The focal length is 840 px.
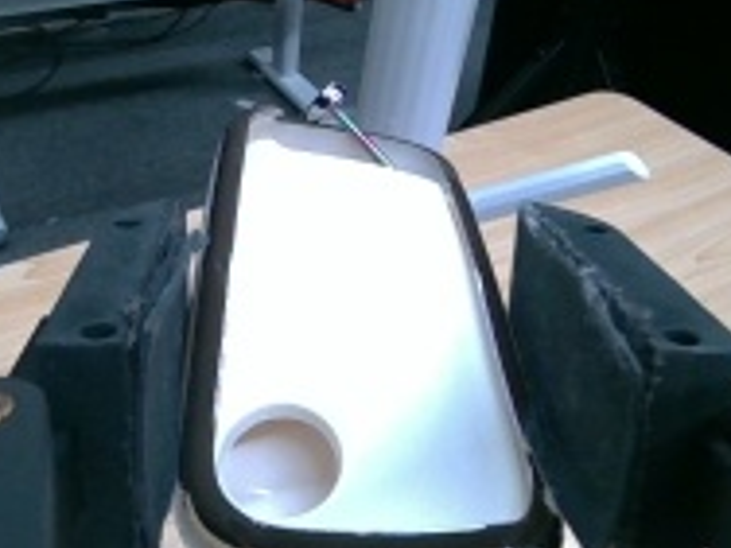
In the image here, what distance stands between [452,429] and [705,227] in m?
0.507

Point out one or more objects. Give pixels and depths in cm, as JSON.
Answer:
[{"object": "phone case", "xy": [359, 340], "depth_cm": 9.4}]

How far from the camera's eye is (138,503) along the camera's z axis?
2.92 inches

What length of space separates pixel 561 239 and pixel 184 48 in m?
2.041

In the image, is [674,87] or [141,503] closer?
[141,503]

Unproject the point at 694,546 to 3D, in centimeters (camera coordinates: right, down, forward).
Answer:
(2.9, 2.4, 8.0)

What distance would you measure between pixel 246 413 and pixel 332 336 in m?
0.013

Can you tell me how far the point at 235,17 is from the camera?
7.143 feet

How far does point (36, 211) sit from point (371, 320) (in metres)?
1.489

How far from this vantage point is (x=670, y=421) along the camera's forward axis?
76mm

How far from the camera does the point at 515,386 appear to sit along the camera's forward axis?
9.6 cm

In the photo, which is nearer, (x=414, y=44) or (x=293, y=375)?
(x=293, y=375)

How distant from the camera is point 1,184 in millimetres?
1499

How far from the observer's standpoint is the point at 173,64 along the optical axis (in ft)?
6.367

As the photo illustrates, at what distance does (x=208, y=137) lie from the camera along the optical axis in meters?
1.720

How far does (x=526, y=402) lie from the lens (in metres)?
0.096

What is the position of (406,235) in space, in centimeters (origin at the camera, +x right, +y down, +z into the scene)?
(0.5, -0.5, 10.6)

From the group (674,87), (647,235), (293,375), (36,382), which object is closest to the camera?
(36,382)
